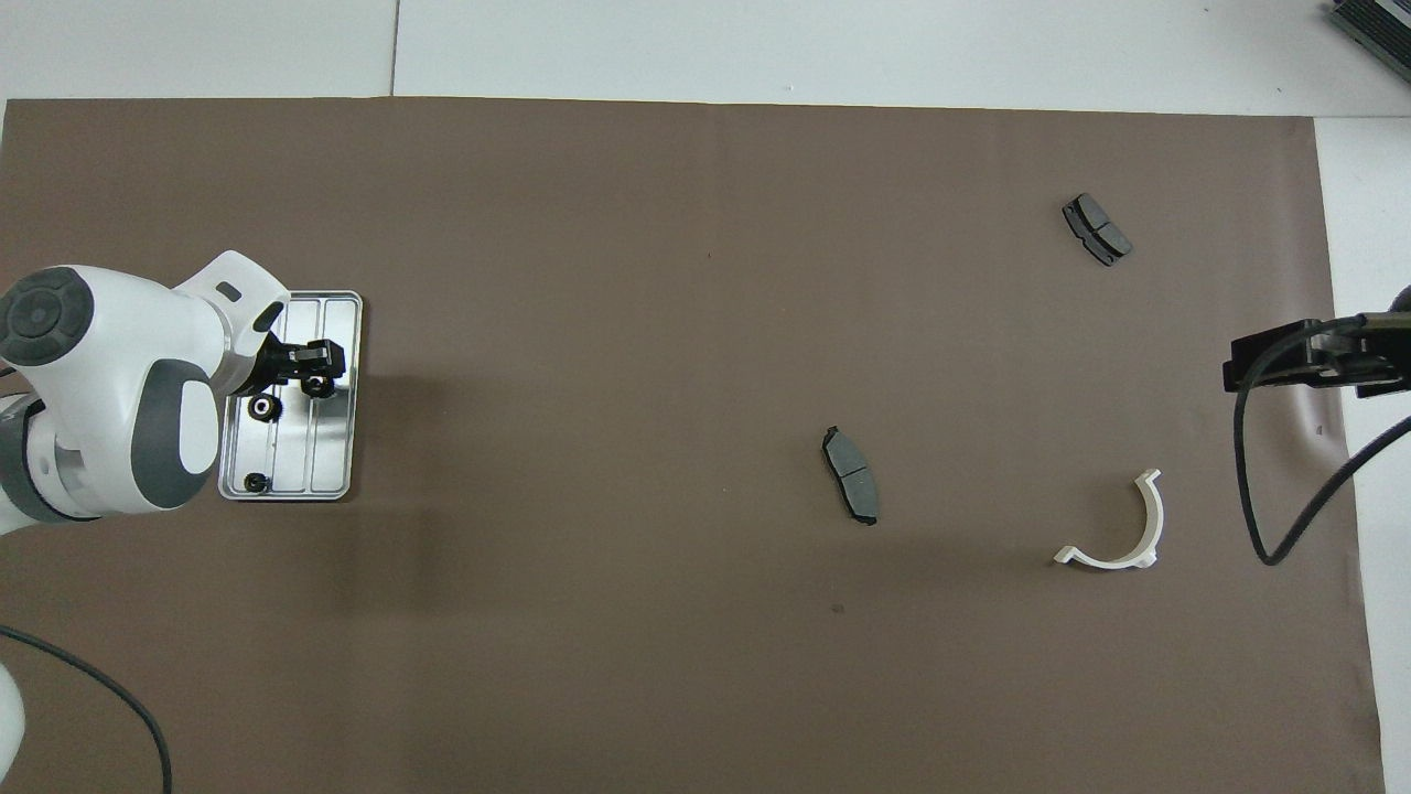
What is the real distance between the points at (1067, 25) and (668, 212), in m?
0.57
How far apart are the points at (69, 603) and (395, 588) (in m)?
0.36
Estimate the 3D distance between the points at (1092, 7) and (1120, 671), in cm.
81.3
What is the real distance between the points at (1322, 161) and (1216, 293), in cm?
22.5
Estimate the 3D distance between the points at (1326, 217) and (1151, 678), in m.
0.60
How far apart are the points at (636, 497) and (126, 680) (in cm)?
58.8
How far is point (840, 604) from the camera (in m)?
0.85
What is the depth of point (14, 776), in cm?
80.5
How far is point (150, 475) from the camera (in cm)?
53.7
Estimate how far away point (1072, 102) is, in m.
0.94
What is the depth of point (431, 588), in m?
0.85
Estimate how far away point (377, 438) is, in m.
0.86
